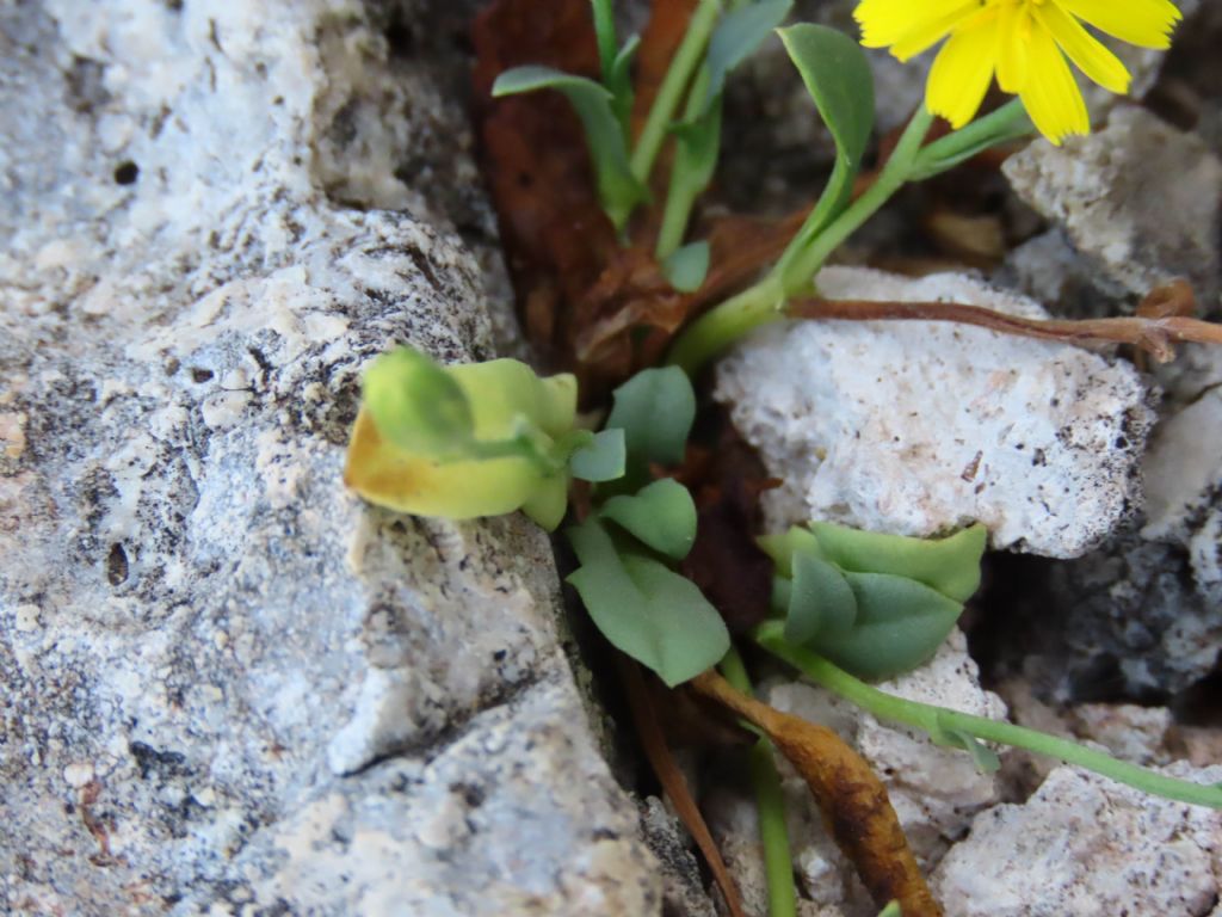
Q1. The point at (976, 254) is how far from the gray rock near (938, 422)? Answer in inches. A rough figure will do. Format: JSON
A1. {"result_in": 1}

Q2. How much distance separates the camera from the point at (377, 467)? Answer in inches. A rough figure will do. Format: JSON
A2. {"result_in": 4}

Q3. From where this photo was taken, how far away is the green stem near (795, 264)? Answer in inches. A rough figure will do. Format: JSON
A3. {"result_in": 5}

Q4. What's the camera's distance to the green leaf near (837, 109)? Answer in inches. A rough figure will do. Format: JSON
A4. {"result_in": 4}

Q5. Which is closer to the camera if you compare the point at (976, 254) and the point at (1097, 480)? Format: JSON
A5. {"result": "point at (1097, 480)"}

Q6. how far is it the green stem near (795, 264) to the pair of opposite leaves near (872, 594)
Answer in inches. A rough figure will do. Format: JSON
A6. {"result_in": 1}

